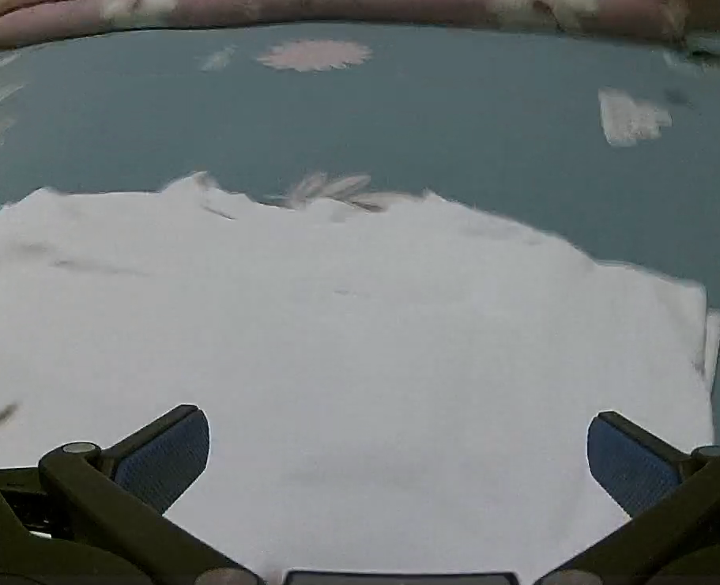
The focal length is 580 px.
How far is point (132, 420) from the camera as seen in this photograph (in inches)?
8.89

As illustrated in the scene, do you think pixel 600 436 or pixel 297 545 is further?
pixel 297 545

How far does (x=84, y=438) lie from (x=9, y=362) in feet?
0.25

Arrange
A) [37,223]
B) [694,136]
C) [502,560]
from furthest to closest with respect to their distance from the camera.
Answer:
[694,136]
[37,223]
[502,560]

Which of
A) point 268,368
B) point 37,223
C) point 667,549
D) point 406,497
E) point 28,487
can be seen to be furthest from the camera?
point 37,223

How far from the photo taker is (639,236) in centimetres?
30.0

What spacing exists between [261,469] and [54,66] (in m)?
0.70

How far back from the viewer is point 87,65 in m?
0.64

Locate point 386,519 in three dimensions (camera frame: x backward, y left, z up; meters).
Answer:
(-0.186, -0.008, -0.076)

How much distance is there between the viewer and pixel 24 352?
10.22 inches

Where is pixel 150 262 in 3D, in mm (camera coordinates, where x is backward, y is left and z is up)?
(-308, 114, 16)

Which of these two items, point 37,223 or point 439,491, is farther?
point 37,223

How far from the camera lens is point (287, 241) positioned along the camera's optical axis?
31.1 centimetres

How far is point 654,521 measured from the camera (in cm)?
6.7

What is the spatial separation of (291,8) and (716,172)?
0.56 metres

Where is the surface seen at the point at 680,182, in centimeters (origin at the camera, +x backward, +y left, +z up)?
(-34.4, -21.0, 7.2)

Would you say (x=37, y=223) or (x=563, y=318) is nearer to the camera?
(x=563, y=318)

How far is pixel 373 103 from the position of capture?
1.505ft

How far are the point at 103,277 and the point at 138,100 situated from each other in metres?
0.28

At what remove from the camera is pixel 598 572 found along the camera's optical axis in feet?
0.19

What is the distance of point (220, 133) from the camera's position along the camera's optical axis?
0.43 metres

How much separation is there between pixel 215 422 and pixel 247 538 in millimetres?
52

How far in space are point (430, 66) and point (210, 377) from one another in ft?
1.30
